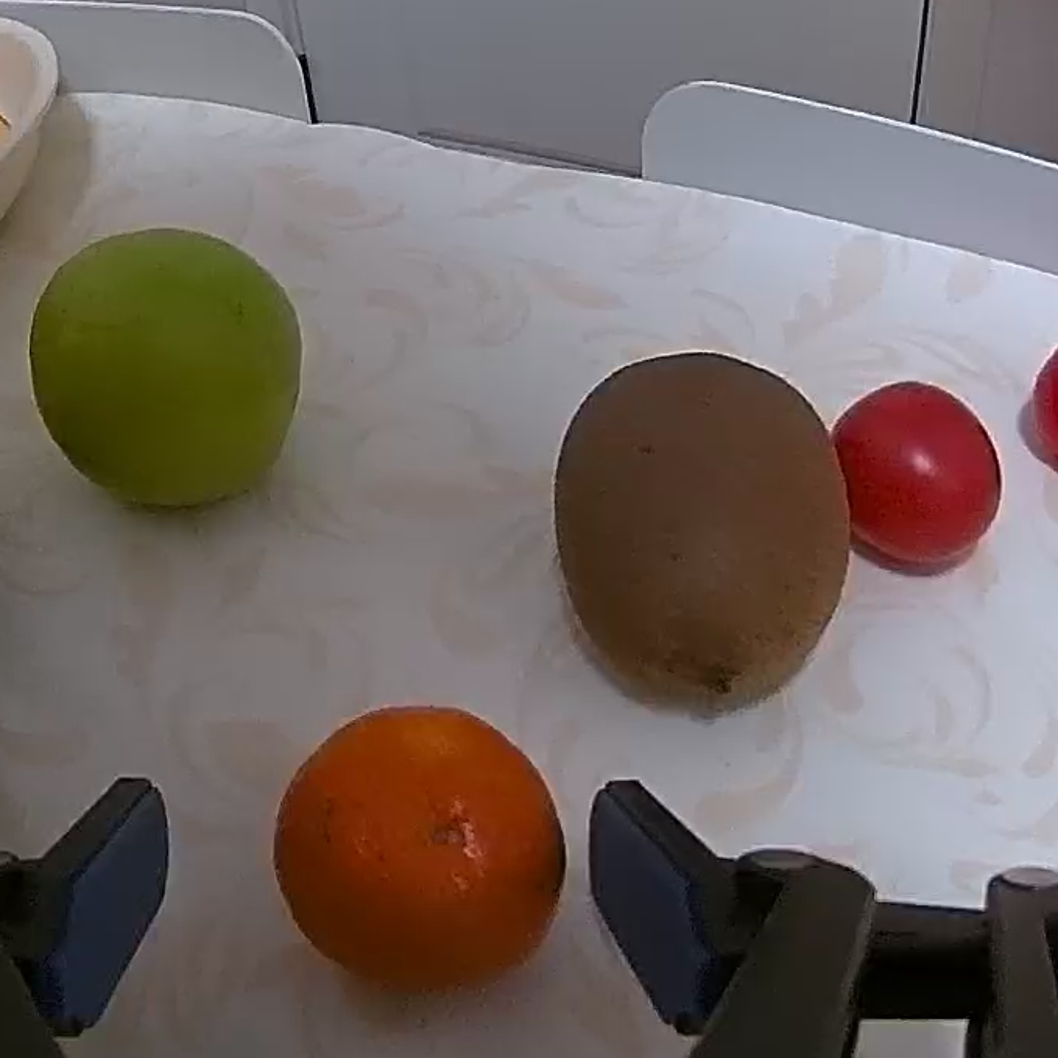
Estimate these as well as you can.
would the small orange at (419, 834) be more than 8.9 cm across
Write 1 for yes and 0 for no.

0

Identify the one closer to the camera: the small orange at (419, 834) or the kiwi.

The small orange.

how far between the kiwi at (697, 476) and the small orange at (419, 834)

7.2 cm.

